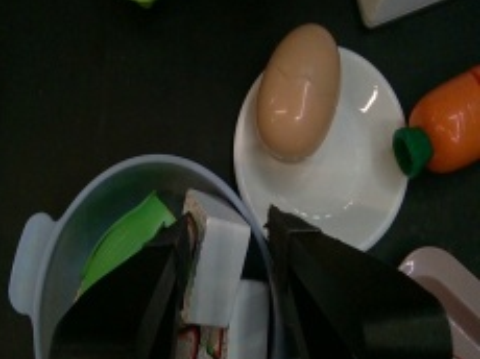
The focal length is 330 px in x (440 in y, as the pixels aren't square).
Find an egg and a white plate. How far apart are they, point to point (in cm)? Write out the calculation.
Egg: pixel (297, 92), depth ≈ 16.5 cm
White plate: pixel (362, 205), depth ≈ 18.6 cm
Offset across the image ≈ 6.1 cm
Depth offset = 18.6 − 16.5 = 2.1 cm
Total distance = √(offset across the image² + depth offset²) = √(6.1² + 2.1²) = 6.5 cm
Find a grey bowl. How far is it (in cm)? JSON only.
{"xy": [46, 276], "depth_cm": 16.1}
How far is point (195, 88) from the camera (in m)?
0.22
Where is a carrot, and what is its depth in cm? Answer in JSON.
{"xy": [447, 130], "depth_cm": 16.1}
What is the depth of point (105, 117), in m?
0.22
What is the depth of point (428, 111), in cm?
16.5
